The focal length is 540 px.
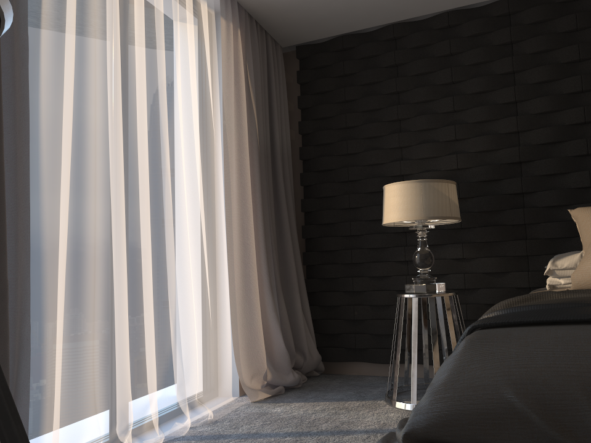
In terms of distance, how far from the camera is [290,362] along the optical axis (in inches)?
136

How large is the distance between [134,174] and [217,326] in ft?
3.61

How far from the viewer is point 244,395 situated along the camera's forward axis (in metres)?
3.46

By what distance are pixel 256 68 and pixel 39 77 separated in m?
1.87

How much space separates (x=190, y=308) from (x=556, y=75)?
2.59 m

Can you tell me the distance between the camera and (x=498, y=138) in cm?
340

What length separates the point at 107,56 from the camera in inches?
92.2

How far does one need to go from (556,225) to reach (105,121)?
2568mm

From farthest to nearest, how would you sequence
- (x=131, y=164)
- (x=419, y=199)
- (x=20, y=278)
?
1. (x=419, y=199)
2. (x=131, y=164)
3. (x=20, y=278)

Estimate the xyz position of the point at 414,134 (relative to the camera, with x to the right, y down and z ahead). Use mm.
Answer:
(827, -609, 3702)

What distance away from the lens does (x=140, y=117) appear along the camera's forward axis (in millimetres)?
2484

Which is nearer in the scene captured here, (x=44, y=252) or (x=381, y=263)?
(x=44, y=252)

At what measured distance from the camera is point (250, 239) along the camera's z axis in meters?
3.37

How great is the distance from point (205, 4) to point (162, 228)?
1.38 m

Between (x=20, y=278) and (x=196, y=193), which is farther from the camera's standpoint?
(x=196, y=193)

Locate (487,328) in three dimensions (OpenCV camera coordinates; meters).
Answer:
(0.59, 0.33, 1.62)

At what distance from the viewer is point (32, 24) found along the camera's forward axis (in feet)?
6.55

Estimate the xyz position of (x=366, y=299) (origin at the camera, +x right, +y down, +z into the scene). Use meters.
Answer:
(0.50, 0.55, 3.81)

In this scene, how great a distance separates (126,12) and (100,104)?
48 centimetres

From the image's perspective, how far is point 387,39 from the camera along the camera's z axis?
151 inches

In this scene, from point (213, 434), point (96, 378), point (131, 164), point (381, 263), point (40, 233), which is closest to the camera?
point (40, 233)

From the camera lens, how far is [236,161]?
3.41 metres

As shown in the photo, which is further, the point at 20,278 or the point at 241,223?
the point at 241,223
